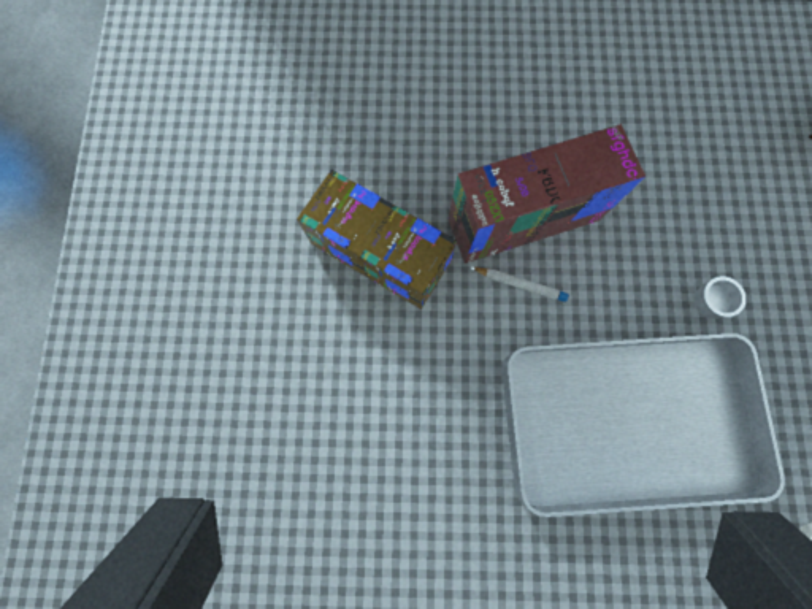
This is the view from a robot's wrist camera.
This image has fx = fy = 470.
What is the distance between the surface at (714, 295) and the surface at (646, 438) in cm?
15.0 centimeters
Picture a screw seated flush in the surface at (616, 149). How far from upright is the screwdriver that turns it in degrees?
0°
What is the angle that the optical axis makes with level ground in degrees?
78°
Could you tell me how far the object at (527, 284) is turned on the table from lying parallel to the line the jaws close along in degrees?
17°
